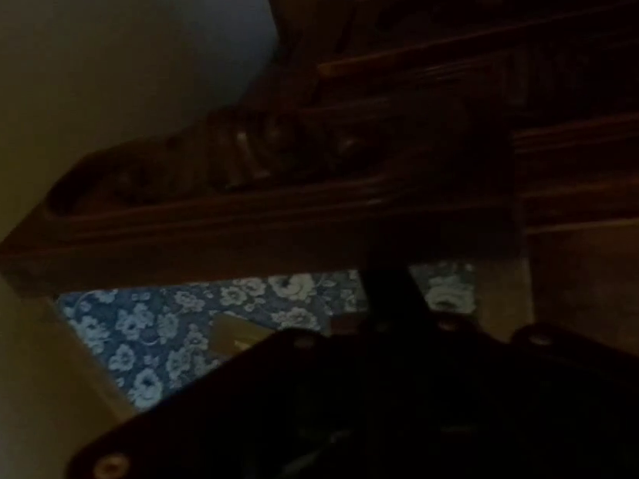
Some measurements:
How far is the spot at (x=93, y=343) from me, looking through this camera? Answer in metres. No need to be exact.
Approximately 0.23 metres.

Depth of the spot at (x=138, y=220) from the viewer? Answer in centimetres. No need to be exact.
Estimated at 18 centimetres.

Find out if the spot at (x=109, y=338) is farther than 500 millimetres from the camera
No.

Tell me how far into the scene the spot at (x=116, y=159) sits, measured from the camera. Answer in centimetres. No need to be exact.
Close to 22 centimetres.

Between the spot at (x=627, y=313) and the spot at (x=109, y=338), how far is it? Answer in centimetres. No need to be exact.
The distance is about 23 centimetres.

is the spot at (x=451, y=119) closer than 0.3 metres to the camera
Yes.

